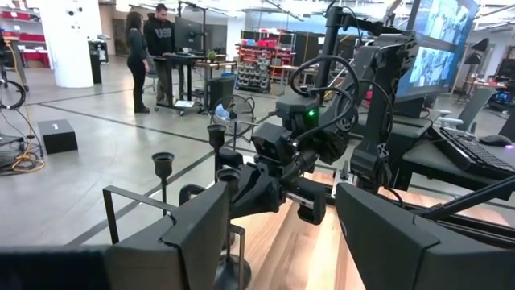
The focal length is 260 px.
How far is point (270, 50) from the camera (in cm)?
488.9
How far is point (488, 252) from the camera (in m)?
0.045
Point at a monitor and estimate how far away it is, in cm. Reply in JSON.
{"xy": [183, 39], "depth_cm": 378.0}
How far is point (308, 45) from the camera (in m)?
4.708
